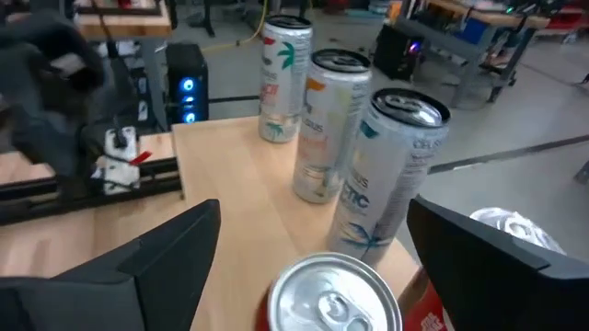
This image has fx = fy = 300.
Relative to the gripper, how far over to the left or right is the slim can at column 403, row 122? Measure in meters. Right: 0.058 m.
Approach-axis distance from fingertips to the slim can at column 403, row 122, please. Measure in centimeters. Approx. 8.5 cm.
